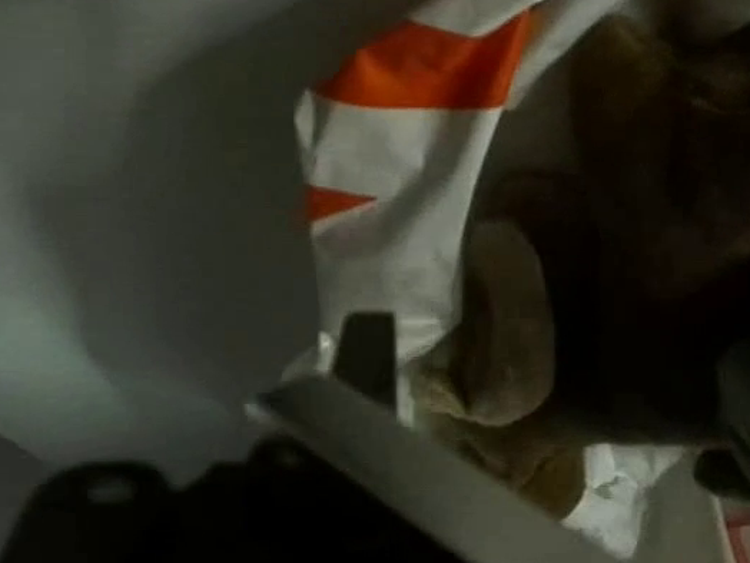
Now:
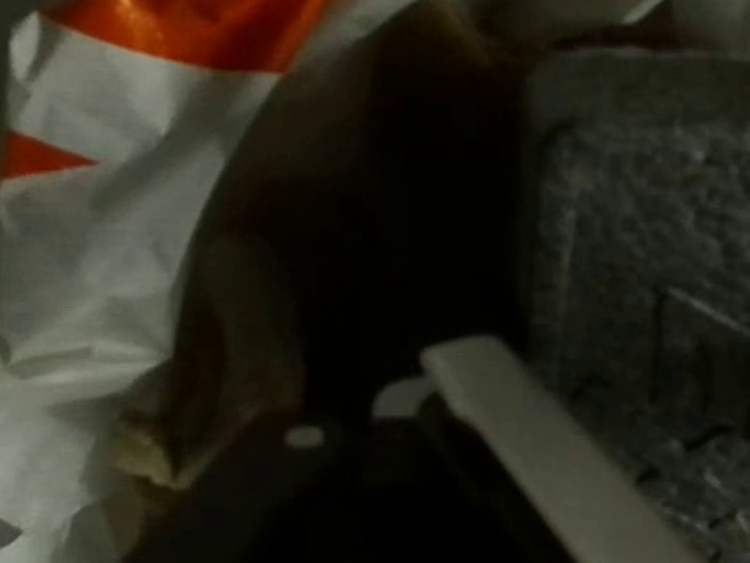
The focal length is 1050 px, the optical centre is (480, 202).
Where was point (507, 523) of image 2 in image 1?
on the gripper
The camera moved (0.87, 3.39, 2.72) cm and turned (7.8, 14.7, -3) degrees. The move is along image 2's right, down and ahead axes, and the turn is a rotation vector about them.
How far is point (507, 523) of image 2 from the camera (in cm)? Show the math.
Same point in image 1: it moves with the camera, so can't triangulate
Depth by eye ≈ 9.8 cm
